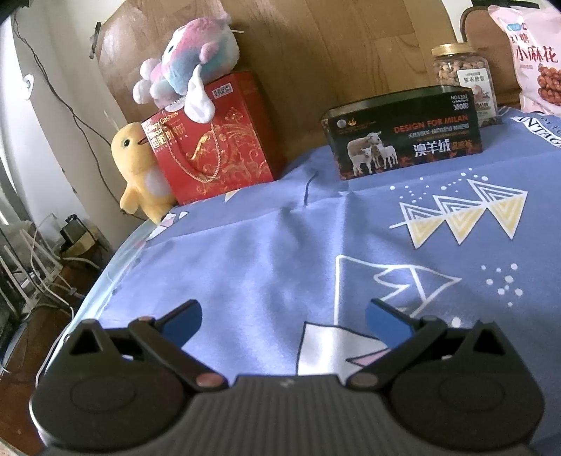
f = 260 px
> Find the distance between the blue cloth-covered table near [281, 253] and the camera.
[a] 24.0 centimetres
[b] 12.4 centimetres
a
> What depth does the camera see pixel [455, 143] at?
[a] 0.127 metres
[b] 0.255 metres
b
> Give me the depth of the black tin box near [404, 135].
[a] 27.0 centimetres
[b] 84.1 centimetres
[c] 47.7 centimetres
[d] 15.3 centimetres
a
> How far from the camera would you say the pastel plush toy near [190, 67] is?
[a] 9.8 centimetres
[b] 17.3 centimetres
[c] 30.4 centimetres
c
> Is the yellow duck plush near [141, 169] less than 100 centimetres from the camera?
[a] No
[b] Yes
b
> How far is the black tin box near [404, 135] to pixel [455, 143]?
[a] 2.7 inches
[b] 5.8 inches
a
